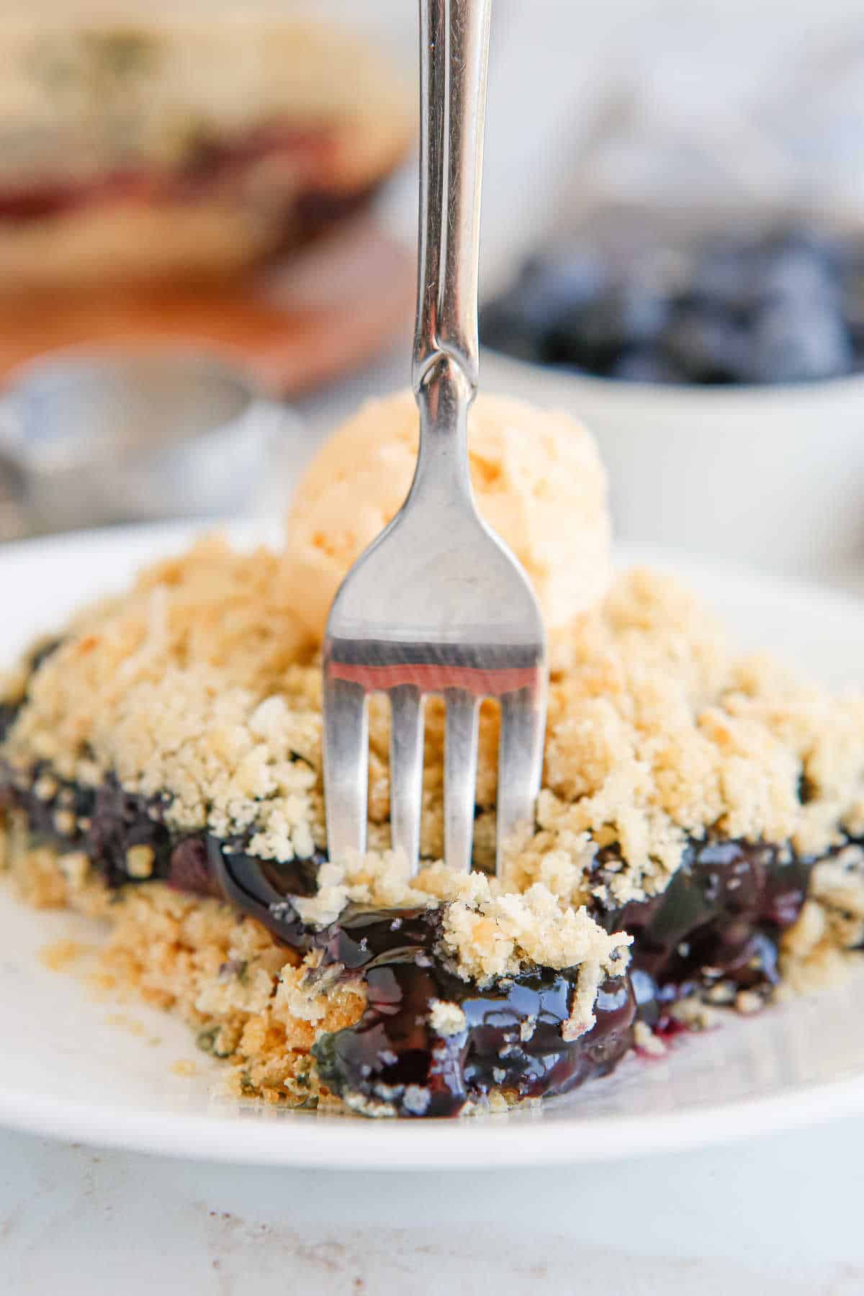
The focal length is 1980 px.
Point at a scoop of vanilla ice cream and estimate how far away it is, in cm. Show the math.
Location: (508, 492)
Edges: (293, 503), (604, 498)
Span in pixels = sqrt((604 - 293)^2 + (503 - 498)^2) = 311 px
Physical span: about 4.5 cm
Depth = focal length * physical span / span in pixels = 1980 * 4.5 / 311 = 28.6 cm
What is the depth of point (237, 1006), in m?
0.262
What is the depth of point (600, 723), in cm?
27.2
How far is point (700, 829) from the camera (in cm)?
26.8
